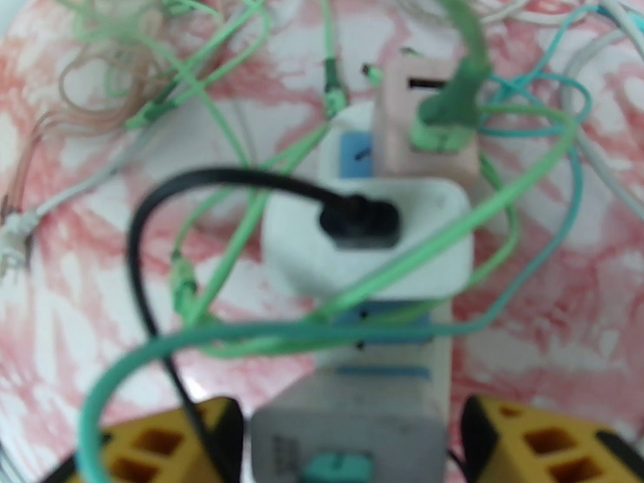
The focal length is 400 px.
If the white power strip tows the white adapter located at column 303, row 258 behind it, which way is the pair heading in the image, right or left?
right

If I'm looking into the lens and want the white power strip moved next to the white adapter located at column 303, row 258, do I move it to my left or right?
right

